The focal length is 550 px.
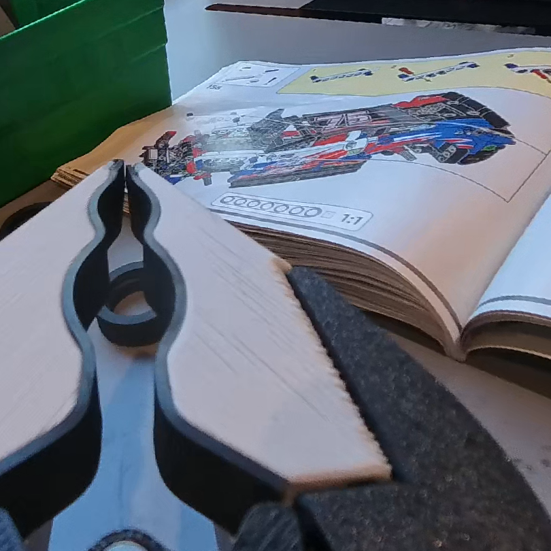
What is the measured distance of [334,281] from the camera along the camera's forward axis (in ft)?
0.776

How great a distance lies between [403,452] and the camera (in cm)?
7.6

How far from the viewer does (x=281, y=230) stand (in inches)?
9.29

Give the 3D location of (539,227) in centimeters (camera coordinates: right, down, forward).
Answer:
(9.0, -2.0, 23.2)

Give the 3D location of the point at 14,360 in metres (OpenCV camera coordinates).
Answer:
(-0.038, 0.012, 0.073)

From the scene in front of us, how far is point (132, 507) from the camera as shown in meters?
0.184

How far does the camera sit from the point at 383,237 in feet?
0.729

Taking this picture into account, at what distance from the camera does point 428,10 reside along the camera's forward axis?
0.491m

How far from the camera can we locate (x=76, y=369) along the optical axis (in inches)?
2.94

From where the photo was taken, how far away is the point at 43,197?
334 millimetres

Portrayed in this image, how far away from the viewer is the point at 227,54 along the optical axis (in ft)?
1.582
